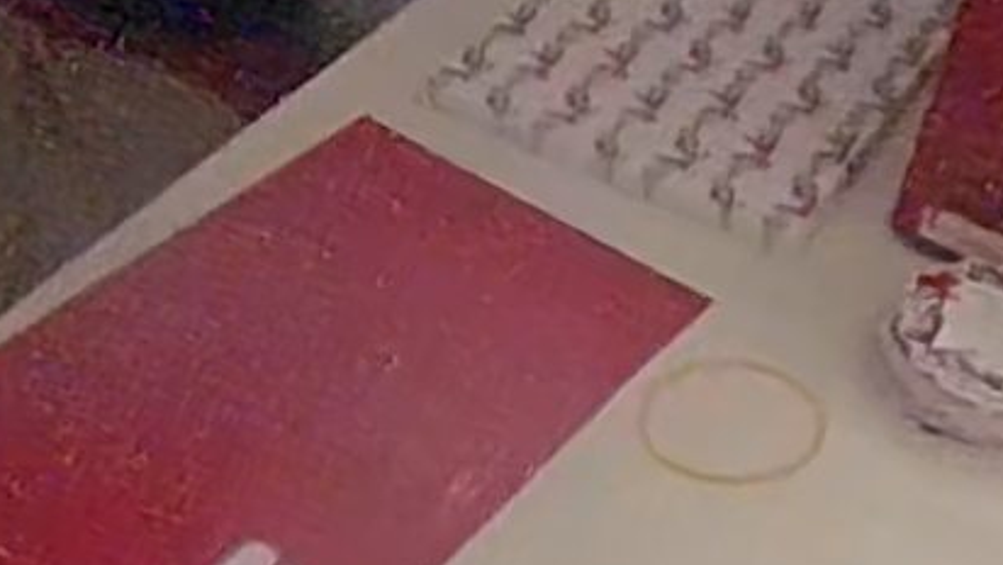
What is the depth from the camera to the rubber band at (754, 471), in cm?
50.2
